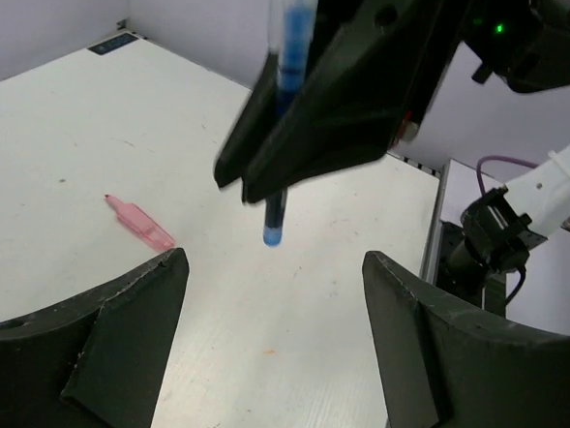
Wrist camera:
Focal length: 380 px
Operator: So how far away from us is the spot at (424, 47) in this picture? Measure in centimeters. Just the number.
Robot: 14.6
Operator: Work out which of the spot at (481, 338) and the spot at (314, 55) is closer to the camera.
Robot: spot at (481, 338)
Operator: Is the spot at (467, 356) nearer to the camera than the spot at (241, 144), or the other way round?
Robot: spot at (467, 356)
